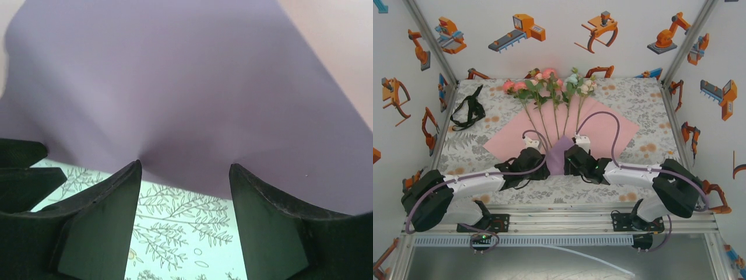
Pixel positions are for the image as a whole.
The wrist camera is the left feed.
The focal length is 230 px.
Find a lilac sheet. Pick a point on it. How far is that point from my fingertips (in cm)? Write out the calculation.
Where the fingertips would meet: pixel (184, 168), depth ~ 14.9 cm
Lilac sheet: pixel (175, 76), depth ~ 16.9 cm
Ahead = object depth - fingertip depth = 16.9 - 14.9 = 2.0 cm
Right of the fingertips ~ -0.7 cm
Down from the fingertips ~ -6.5 cm
Straight-line distance = sqrt(ahead**2 + right**2 + down**2) = sqrt(2.0**2 + (-0.7)**2 + (-6.5)**2) = 6.8 cm
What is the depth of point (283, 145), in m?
0.158
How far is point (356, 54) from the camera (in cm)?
14.0
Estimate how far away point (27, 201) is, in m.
0.154
